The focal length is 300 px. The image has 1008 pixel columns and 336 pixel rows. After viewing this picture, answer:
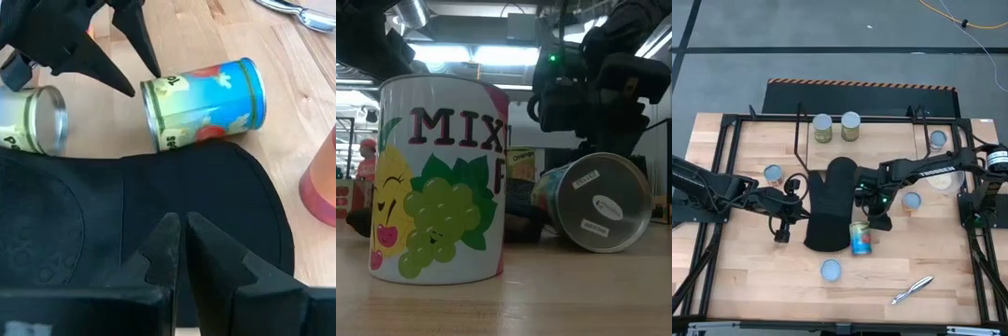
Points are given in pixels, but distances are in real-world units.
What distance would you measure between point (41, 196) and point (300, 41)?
348 millimetres

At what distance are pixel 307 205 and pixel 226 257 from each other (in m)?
0.216

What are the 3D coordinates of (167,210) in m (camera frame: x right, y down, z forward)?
(-0.001, 0.036, 0.256)

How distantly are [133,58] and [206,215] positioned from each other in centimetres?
23.3

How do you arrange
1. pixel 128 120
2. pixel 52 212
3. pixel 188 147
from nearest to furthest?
1. pixel 52 212
2. pixel 188 147
3. pixel 128 120

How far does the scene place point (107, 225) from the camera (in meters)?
0.252

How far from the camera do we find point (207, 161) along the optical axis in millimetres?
270

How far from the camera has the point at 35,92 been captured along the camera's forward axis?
26.6 cm

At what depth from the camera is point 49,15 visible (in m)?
0.208

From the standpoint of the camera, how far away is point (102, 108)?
33.9 centimetres

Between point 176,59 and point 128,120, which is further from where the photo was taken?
point 176,59

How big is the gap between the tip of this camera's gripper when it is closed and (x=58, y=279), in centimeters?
16.1

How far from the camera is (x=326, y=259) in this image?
0.241 meters

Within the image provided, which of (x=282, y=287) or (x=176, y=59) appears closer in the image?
(x=282, y=287)

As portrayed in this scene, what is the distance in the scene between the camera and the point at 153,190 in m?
0.266

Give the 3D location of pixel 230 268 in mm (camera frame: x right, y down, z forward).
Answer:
(13, 22, 66)

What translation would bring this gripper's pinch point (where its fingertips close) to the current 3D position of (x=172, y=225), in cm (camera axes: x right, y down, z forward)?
(-0.3, -0.3, -1.6)

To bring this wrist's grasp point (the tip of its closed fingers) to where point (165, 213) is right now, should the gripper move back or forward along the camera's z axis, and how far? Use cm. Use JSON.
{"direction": "forward", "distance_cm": 14.5}

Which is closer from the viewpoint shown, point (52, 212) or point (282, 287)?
point (282, 287)

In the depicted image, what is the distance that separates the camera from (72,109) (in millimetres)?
341

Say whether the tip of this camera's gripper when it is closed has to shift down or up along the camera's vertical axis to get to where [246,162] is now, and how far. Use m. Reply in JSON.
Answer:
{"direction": "up", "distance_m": 0.025}

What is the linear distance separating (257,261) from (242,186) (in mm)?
190

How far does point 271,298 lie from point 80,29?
24.0 cm

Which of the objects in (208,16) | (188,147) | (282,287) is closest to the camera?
(282,287)

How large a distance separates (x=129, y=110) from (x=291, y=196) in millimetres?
187

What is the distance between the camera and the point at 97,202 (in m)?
0.264

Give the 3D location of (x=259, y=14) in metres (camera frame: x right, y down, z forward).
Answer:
(0.123, -0.206, 0.412)
